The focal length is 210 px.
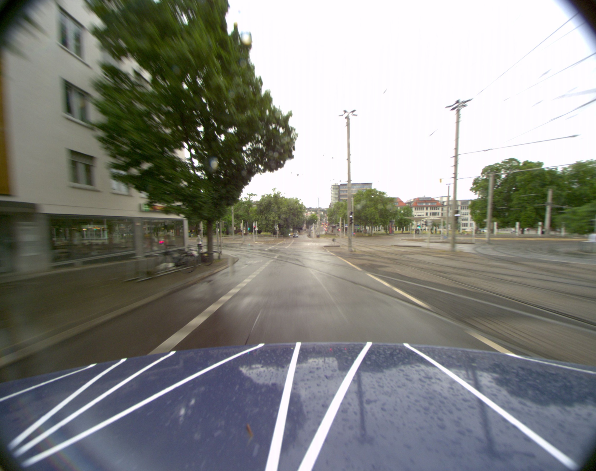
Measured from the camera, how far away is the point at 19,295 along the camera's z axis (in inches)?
227

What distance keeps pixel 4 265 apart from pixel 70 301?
6.02 m

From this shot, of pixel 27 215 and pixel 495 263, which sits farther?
pixel 495 263

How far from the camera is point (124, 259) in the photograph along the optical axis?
41.0ft

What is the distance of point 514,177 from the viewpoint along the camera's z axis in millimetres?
60847

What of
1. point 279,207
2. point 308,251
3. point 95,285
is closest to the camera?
point 95,285

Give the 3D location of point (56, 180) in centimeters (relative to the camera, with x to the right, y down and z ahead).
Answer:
(-1068, -253, 921)

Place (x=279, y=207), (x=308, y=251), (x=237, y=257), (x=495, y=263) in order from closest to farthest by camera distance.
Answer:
(x=495, y=263) → (x=237, y=257) → (x=308, y=251) → (x=279, y=207)

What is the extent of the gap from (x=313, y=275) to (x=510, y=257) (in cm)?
1361

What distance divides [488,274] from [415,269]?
2362 millimetres

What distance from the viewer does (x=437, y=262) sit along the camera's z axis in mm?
10776

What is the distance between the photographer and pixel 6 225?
784cm

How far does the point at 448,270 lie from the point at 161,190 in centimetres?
1192

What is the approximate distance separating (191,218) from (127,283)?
464 cm

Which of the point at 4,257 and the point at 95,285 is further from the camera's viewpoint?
the point at 4,257

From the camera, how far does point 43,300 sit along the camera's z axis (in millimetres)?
5294

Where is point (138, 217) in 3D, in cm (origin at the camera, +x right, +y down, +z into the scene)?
(-1031, -131, 1348)

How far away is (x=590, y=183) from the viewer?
56.5m

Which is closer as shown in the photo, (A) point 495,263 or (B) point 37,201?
(B) point 37,201

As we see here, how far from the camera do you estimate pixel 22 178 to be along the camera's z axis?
8.13 metres

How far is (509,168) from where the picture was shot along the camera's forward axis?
202 feet

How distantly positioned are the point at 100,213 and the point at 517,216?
88524 mm

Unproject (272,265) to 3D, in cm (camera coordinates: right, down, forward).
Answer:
(-150, 153, 1163)
